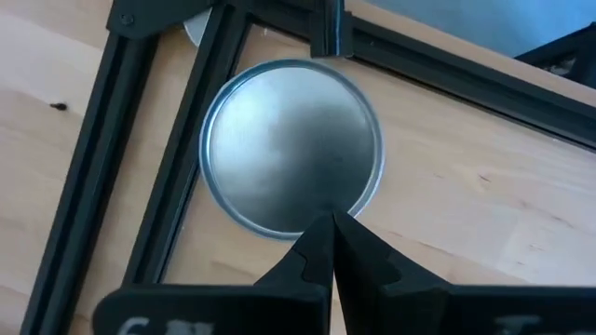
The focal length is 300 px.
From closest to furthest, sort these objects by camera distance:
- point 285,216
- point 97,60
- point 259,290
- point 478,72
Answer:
point 259,290, point 285,216, point 478,72, point 97,60

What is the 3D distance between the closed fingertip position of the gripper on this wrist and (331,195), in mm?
13

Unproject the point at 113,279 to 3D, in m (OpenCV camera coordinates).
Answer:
(-0.137, 0.080, 0.219)

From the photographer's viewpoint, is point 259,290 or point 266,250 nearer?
point 259,290

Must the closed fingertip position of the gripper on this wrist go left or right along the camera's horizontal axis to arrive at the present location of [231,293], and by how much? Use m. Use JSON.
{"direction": "left", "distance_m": 0.018}

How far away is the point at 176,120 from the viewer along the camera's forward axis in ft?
0.627

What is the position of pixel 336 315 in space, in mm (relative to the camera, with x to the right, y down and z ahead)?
(26, 106, 218)

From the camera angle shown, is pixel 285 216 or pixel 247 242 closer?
pixel 285 216

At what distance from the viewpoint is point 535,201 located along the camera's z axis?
20.7cm

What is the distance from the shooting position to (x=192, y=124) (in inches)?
7.57

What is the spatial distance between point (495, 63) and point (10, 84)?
1.076 feet

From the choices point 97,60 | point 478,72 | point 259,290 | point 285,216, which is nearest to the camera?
point 259,290

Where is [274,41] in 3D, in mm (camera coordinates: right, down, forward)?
(-18, -86, 201)

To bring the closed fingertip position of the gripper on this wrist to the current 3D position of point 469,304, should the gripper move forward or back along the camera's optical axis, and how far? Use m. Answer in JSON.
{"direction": "back", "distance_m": 0.075}

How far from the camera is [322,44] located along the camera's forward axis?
174 mm

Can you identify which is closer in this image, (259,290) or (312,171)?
(259,290)

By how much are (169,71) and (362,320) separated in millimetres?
199

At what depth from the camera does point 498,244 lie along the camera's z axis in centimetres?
21.0

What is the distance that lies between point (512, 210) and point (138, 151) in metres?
0.265

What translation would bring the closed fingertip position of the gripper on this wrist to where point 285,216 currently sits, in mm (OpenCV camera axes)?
(-16, -1, 9)

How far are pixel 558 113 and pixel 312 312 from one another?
8.96 inches

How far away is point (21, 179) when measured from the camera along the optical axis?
0.213 meters

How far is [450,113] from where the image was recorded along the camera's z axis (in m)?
0.202

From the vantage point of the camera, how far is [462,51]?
19.2cm

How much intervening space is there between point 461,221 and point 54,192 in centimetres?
29.0

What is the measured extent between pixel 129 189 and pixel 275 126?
148mm

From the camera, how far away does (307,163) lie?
0.395ft
